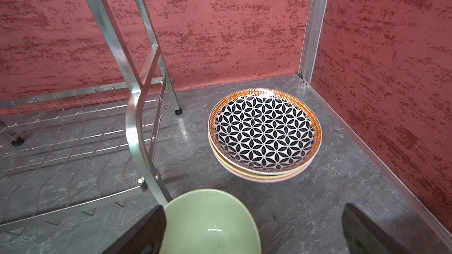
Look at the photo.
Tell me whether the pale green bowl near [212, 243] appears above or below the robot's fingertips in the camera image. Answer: Below.
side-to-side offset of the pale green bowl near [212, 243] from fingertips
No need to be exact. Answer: Left 0.04 metres.
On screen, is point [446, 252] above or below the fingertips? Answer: Below.
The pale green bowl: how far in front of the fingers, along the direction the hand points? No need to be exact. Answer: Approx. 0.06 metres.
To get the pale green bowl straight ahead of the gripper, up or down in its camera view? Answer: Down.
